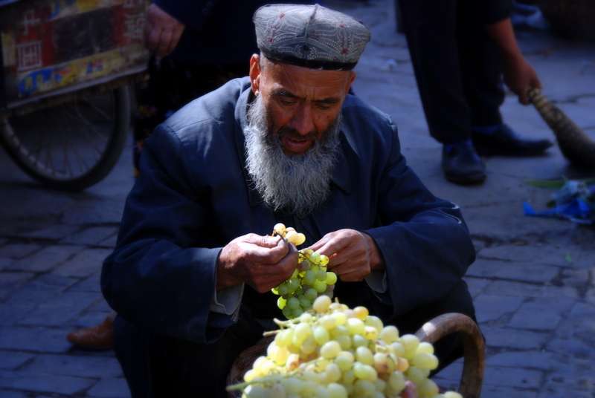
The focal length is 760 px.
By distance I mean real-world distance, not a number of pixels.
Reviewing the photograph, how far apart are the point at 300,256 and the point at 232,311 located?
10.4 inches

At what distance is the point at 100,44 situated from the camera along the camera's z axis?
3971mm

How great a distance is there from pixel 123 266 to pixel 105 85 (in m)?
2.33

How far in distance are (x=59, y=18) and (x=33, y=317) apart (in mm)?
1478

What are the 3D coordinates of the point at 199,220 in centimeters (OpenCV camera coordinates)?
(-29, 6, 222)

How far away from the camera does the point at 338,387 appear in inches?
54.6

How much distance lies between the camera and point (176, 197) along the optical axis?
2.17 m

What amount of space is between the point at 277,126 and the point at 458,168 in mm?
2730

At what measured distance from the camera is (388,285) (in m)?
2.13

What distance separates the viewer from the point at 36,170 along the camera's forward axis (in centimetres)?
466

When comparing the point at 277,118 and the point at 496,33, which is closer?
the point at 277,118

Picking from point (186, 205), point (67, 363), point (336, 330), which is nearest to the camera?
point (336, 330)

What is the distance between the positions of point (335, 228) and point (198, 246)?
421mm

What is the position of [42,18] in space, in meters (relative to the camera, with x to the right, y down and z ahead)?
(-1.25, -0.88, 3.71)

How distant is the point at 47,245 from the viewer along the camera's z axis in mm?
4090

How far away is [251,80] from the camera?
2357 mm

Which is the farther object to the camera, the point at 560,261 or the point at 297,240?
the point at 560,261

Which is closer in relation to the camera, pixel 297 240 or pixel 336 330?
pixel 336 330

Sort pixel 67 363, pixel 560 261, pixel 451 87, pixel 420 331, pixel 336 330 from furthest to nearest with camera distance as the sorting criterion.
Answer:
pixel 451 87 > pixel 560 261 > pixel 67 363 > pixel 420 331 > pixel 336 330

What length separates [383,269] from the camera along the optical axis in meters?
2.14

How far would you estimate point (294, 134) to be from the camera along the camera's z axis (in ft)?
7.34

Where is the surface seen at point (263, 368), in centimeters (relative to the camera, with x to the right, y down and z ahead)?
(-7, 34, 151)

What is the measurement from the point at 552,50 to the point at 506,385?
606 centimetres
